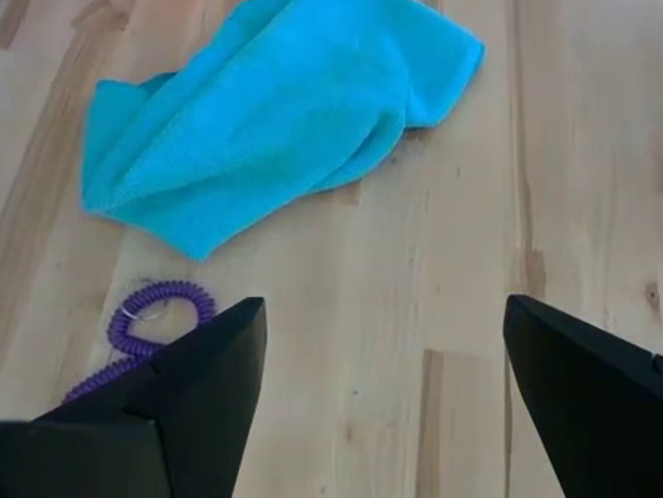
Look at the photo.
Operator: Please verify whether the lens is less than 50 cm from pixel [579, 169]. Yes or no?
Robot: Yes
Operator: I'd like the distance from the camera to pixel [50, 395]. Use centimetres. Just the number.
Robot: 25.4
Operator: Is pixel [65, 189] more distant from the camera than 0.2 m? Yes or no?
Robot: Yes
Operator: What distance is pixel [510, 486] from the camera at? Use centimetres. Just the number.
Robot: 23.2
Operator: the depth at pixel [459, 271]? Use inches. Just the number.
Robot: 10.7
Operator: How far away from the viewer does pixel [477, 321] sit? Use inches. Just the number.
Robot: 10.3
